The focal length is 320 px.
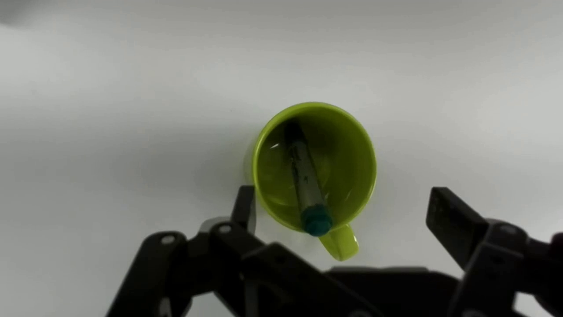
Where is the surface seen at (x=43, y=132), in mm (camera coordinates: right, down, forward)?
(-199, -23, 269)

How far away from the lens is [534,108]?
34.9cm

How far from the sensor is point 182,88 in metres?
0.29

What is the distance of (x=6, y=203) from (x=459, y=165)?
41.5cm

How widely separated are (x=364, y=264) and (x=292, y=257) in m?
0.25

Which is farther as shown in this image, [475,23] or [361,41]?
[475,23]

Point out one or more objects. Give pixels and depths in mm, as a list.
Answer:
- marker [306,181]: 221 mm
- mug [354,162]: 246 mm

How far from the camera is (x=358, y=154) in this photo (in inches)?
9.30

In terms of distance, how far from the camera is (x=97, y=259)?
0.28 metres

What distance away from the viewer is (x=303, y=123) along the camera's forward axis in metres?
0.28

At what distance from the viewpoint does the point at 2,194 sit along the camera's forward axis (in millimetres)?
263

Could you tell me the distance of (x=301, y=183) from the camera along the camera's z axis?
0.22m

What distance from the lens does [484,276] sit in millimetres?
85

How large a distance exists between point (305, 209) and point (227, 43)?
0.18 metres

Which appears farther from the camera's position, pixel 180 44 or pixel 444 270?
pixel 444 270

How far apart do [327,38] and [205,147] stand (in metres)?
0.16

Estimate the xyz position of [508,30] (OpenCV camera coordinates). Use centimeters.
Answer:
(24.0, -13.8, 34.4)

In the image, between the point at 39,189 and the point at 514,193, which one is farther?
the point at 514,193
